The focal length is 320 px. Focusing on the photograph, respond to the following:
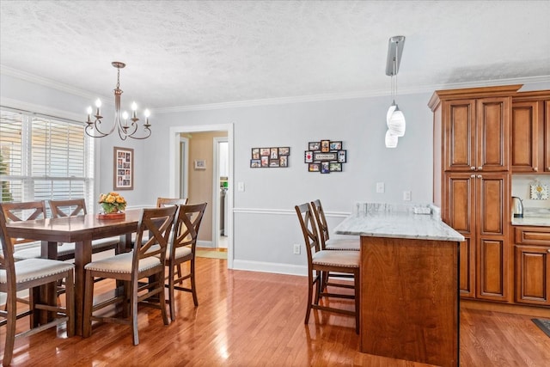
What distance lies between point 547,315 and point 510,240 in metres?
0.75

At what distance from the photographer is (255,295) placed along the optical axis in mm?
3422

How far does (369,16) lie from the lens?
212 centimetres

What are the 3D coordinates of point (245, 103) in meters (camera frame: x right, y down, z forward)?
(-0.41, -1.10, 4.42)

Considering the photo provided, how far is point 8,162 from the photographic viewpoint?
3.17 metres

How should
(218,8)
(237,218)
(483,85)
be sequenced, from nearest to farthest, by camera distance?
(218,8) < (483,85) < (237,218)

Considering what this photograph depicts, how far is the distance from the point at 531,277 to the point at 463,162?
47.5 inches

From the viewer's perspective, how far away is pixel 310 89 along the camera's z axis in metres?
3.84

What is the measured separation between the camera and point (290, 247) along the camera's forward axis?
4223 millimetres

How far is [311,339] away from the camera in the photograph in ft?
8.02

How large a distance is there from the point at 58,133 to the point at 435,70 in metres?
4.13

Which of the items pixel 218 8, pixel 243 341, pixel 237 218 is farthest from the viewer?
pixel 237 218

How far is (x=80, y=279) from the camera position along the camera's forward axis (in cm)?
245

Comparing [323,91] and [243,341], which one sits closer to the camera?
[243,341]

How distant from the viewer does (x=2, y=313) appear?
6.95 ft

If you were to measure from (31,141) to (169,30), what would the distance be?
2.18 meters

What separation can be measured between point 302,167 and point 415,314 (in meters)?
2.38

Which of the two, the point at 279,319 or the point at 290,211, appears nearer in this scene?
the point at 279,319

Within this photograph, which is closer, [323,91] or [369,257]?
[369,257]

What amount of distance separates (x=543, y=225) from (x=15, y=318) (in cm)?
427

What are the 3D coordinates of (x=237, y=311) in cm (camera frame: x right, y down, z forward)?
(-35, 119, 297)

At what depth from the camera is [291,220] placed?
13.8ft

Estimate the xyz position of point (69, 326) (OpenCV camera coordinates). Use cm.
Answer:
(-156, 108, 243)
